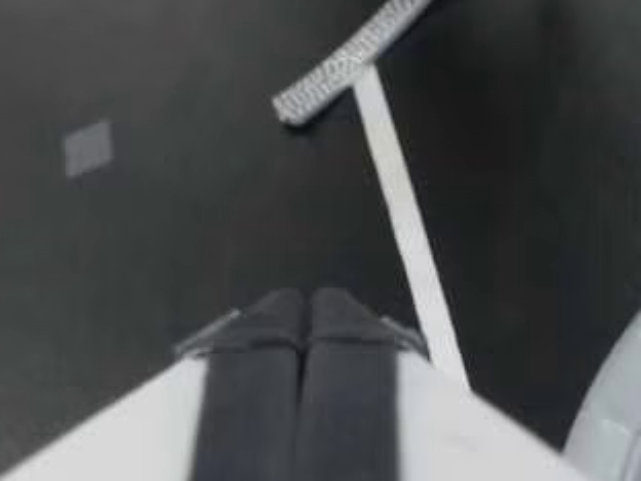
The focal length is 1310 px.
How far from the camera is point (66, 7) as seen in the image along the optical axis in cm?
54.6

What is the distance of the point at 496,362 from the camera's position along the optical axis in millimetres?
369

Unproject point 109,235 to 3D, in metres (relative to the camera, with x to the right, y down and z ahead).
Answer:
(-0.073, -0.002, 0.455)

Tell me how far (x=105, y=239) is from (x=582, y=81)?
169 mm

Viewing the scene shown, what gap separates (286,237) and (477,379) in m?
0.089

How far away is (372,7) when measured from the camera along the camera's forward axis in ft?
1.565

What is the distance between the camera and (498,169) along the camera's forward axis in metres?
0.411

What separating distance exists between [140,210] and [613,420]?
7.62 inches

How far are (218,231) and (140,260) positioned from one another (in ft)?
0.095

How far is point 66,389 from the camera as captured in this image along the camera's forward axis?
420 millimetres

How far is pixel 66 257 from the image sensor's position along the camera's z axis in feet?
1.499

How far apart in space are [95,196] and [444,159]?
13.0cm

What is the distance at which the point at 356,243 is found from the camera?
16.29 inches

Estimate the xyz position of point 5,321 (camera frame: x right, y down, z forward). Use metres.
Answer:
(-0.109, 0.028, 0.449)

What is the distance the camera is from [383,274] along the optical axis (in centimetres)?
40.2

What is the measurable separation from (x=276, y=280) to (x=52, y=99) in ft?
0.488

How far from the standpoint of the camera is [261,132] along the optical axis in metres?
0.459

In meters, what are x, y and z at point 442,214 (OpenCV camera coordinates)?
(0.038, -0.008, 0.408)
